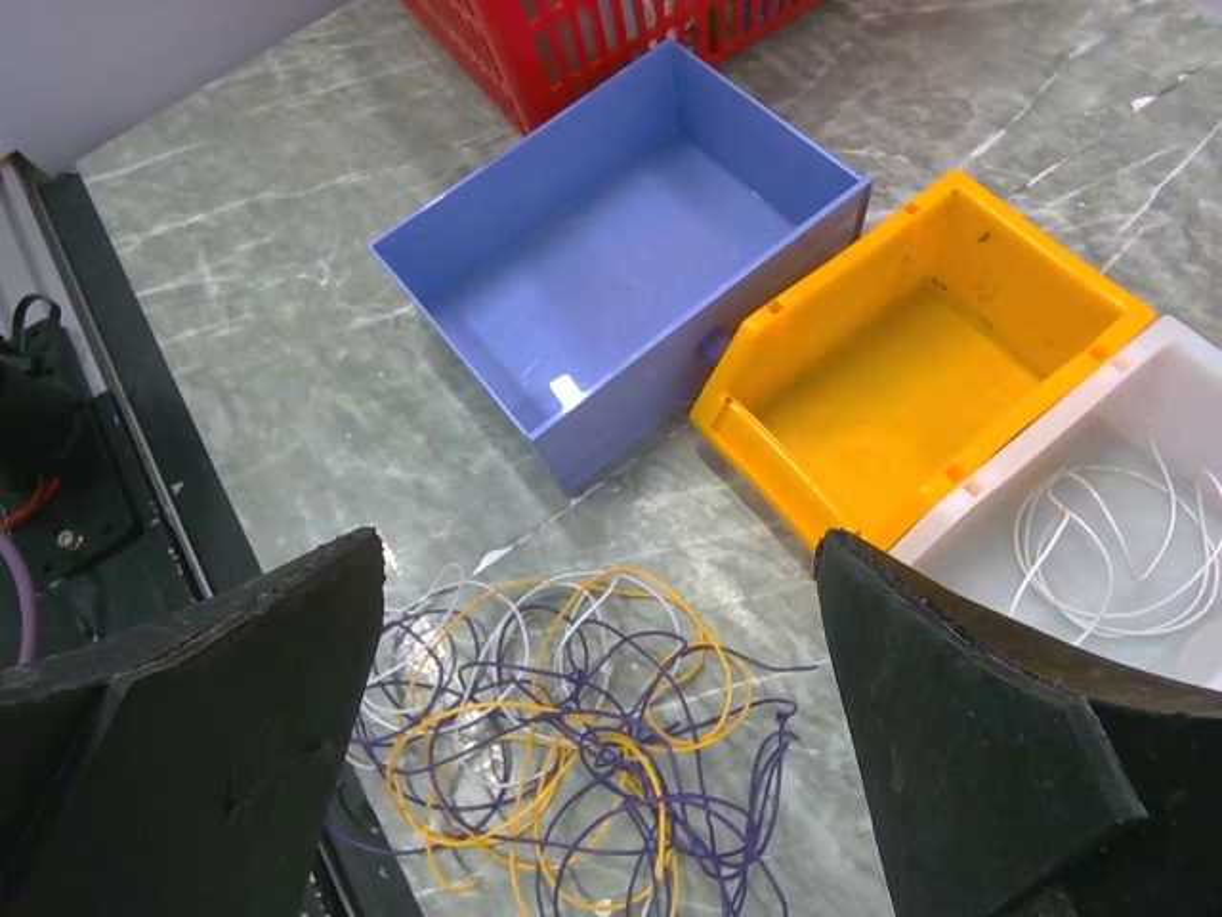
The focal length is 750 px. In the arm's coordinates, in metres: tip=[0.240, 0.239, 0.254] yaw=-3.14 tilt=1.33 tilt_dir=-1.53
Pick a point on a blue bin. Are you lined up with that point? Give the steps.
Blue bin: pixel (592, 268)
Where the gripper would land if lowered vertically: (693, 706)
Gap right in the picture ~ -0.055 m
Gap up in the picture ~ 0.266 m
Picture right, in the arm's axes = (cos(yaw), sin(yaw)) = (cos(-3.14), sin(-3.14)) = (-1.000, -0.002)
Picture up, in the arm's axes = (-sin(yaw), cos(yaw)) = (0.002, -1.000)
Move = gap right * picture right + gap up * picture up = -0.055 * (-1.000, -0.002) + 0.266 * (0.002, -1.000) = (0.056, -0.266) m
Target = tip + move = (0.240, 0.239) + (0.056, -0.266) = (0.296, -0.027) m
Distance to move = sqrt(0.056**2 + (-0.266)**2) = 0.272 m
Lined up (within 0.02 m)? 0.272 >= 0.02, so no
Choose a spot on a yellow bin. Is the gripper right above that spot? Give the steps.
Yellow bin: pixel (884, 377)
Where the gripper would land if lowered vertically: (693, 706)
Gap right in the picture ~ 0.113 m
Gap up in the picture ~ 0.174 m
Picture right, in the arm's axes = (cos(yaw), sin(yaw)) = (cos(-3.14), sin(-3.14)) = (-1.000, -0.002)
Picture up, in the arm's axes = (-sin(yaw), cos(yaw)) = (0.002, -1.000)
Move = gap right * picture right + gap up * picture up = 0.113 * (-1.000, -0.002) + 0.174 * (0.002, -1.000) = (-0.113, -0.174) m
Target = tip + move = (0.240, 0.239) + (-0.113, -0.174) = (0.127, 0.065) m
Distance to move = sqrt((-0.113)**2 + (-0.174)**2) = 0.207 m
Lined up (within 0.02 m)? 0.207 >= 0.02, so no
